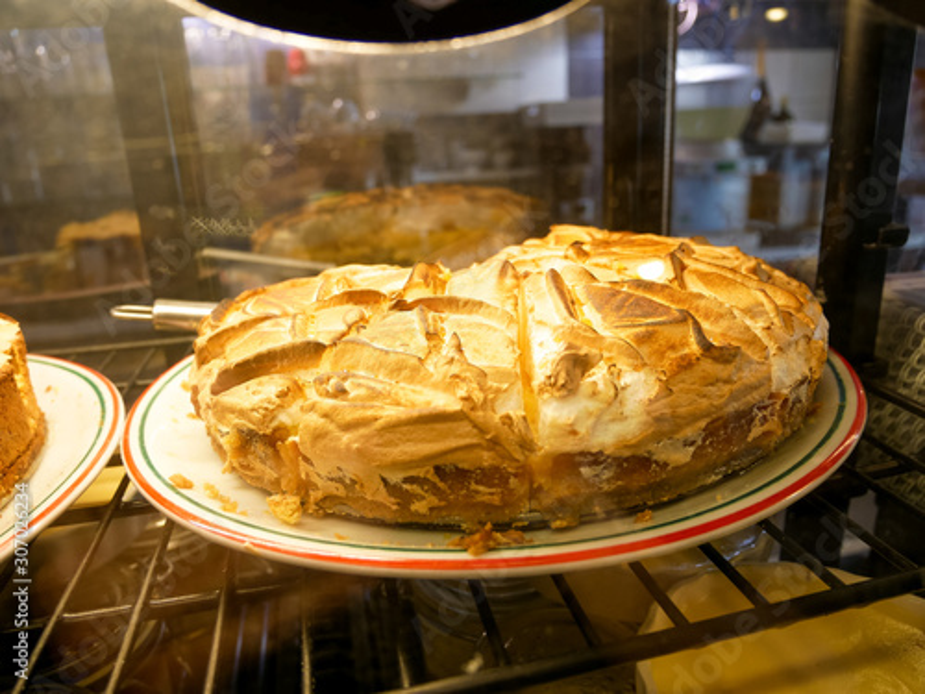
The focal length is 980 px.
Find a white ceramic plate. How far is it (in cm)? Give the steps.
Pixel: (428, 548)
Endpoints: (150, 498), (855, 443)
Size in the image = sqrt((855 - 150)^2 + (498 - 443)^2) = 707 px
Physical size ≈ 28.8 cm
Depth = focal length * physical size / size in the image = 980 * 28.8 / 707 = 39.9 cm
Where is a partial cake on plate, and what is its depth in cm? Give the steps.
Pixel: (507, 382)
Endpoints: (197, 409), (824, 354)
Size in the image = sqrt((824 - 197)^2 + (409 - 354)^2) = 629 px
Physical size ≈ 26.2 cm
Depth = focal length * physical size / size in the image = 980 * 26.2 / 629 = 40.8 cm
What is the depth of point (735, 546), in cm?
49.9
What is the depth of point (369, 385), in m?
0.396
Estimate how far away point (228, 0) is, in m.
0.428
